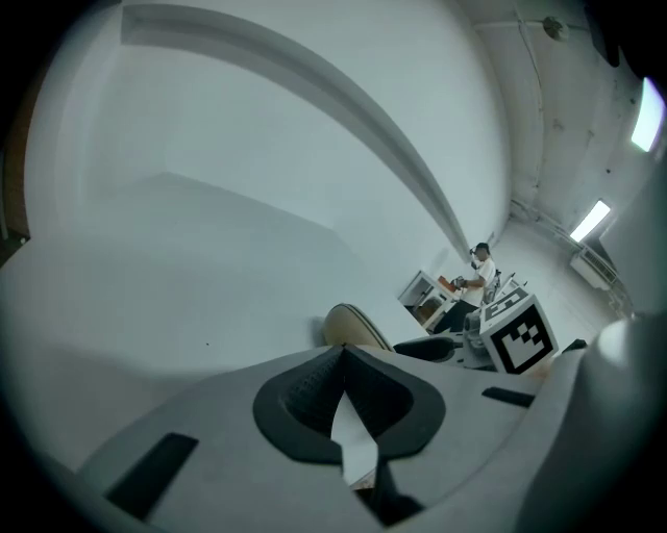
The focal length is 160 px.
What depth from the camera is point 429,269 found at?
2274 millimetres

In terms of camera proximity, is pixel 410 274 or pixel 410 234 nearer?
pixel 410 234

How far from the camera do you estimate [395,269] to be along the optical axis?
5.917 ft

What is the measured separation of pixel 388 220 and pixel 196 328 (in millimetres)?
1377

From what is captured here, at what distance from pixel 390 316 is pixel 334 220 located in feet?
2.579

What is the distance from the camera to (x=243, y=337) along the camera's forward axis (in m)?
0.212

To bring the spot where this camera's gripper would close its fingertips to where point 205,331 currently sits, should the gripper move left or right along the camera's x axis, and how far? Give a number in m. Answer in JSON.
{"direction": "left", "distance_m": 0.203}

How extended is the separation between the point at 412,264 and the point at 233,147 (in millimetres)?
2082

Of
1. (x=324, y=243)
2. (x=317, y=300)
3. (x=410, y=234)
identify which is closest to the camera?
(x=317, y=300)

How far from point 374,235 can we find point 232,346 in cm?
129.2

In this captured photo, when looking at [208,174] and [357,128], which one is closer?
[208,174]

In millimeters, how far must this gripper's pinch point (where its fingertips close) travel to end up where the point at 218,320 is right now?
226

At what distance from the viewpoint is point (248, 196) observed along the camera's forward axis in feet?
2.459

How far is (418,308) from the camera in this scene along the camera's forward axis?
301.7cm

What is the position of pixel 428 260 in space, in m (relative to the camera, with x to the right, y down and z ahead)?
(1.300, -0.069, 2.103)

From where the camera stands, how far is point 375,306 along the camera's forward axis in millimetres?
496

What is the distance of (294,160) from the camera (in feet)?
2.455

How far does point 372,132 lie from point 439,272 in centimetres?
254.8

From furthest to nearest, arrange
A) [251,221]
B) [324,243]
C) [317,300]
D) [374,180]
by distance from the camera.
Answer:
1. [374,180]
2. [324,243]
3. [251,221]
4. [317,300]

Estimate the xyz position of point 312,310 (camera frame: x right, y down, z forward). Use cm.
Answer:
(-6.0, 10.1, 34.2)

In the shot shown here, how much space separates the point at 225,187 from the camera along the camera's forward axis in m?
0.673

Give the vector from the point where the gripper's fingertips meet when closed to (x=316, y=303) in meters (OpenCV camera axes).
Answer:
(-0.062, 0.038, 0.260)

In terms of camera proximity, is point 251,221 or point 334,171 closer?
point 251,221

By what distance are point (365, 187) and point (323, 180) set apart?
313 millimetres

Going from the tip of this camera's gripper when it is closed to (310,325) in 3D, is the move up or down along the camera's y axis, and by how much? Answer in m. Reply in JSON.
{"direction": "down", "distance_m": 0.068}

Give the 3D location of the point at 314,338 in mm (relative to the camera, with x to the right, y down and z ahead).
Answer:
(-47, 139, 281)

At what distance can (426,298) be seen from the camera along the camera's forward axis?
9.375 feet
